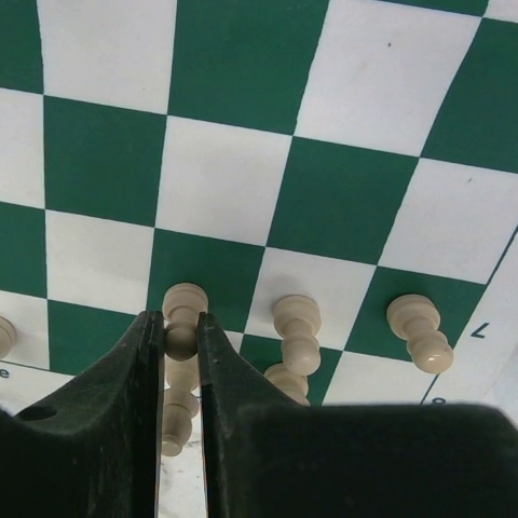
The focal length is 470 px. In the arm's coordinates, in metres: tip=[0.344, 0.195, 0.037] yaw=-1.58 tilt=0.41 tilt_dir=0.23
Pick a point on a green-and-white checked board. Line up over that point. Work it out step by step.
Green-and-white checked board: at (51, 157)
Spot straight below the gripper: (187, 297)
Error right in the image: about -0.041 m
Error up in the image: about 0.049 m
Image right, in the arm's axes = (cos(yaw), sin(yaw)) = (cos(-1.58), sin(-1.58)) = (-0.009, -1.000)
Image up, in the arm's axes = (-sin(yaw), cos(yaw)) = (1.000, -0.009)
Move = error right * image right + error up * image up = -0.041 * (-0.009, -1.000) + 0.049 * (1.000, -0.009) = (0.049, 0.041) m
Goal = tip + move = (0.344, 0.195) + (0.049, 0.041) = (0.393, 0.236) m
Length of the move = sqrt(0.049^2 + 0.041^2) = 0.064 m
Lined up already (within 0.02 m)? 0.064 >= 0.02, so no
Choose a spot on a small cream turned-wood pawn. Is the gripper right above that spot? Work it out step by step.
Small cream turned-wood pawn: at (412, 315)
Spot straight below the gripper: (187, 297)
Error right in the image: about 0.074 m
Error up in the image: about -0.001 m
Image right, in the arm's axes = (cos(yaw), sin(yaw)) = (cos(-1.58), sin(-1.58)) = (-0.009, -1.000)
Image up, in the arm's axes = (-sin(yaw), cos(yaw)) = (1.000, -0.009)
Move = error right * image right + error up * image up = 0.074 * (-0.009, -1.000) + (-0.001) * (1.000, -0.009) = (-0.002, -0.074) m
Goal = tip + move = (0.344, 0.195) + (-0.002, -0.074) = (0.342, 0.121) m
Length of the move = sqrt((-0.002)^2 + (-0.074)^2) = 0.074 m
Lined up (within 0.02 m)? 0.074 >= 0.02, so no
